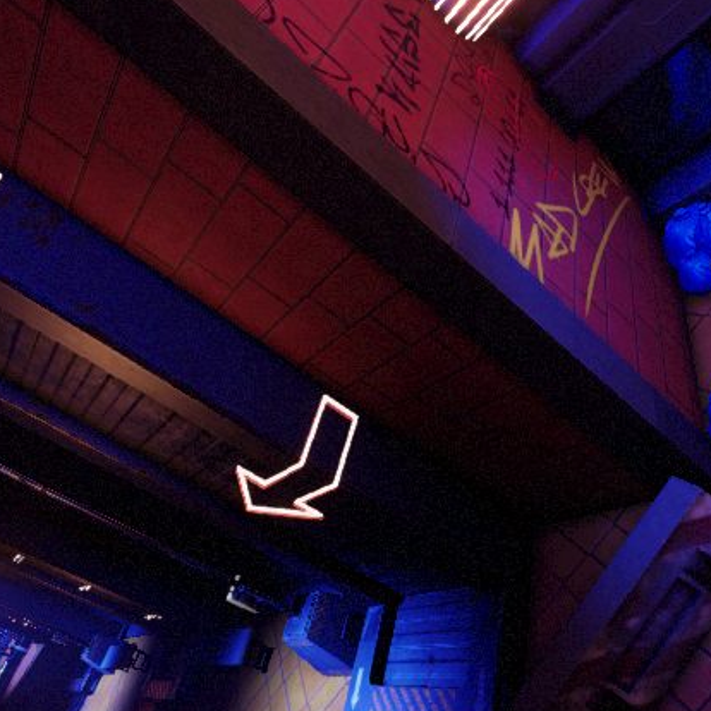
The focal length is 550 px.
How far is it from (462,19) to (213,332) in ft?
13.7

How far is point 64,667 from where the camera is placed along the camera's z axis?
878 inches

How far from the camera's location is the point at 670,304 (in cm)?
684

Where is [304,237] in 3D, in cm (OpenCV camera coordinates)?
(-41, -91, 443)

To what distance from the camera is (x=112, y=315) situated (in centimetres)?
464

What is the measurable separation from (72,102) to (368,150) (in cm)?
218

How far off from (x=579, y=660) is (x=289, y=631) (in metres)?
4.78

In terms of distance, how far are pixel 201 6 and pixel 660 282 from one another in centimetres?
595

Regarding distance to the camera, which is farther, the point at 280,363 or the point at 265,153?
the point at 280,363

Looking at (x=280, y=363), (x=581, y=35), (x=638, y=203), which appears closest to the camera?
(x=280, y=363)

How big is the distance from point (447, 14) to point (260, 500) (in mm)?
5717

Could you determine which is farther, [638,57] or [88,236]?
[638,57]

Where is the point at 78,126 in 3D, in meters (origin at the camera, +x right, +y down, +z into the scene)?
(-2.08, -1.69, 4.19)

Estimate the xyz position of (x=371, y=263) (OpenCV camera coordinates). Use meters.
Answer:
(0.12, -0.71, 4.45)

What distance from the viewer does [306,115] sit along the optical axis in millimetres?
3540

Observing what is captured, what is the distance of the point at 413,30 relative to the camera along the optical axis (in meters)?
5.51

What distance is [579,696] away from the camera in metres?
4.51

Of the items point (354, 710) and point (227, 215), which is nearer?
point (227, 215)

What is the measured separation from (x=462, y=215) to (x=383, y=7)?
2444mm

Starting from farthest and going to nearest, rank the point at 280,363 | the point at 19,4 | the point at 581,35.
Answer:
the point at 581,35 → the point at 280,363 → the point at 19,4

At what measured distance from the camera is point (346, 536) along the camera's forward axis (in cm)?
664

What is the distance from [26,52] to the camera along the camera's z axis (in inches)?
152

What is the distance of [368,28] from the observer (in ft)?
16.2
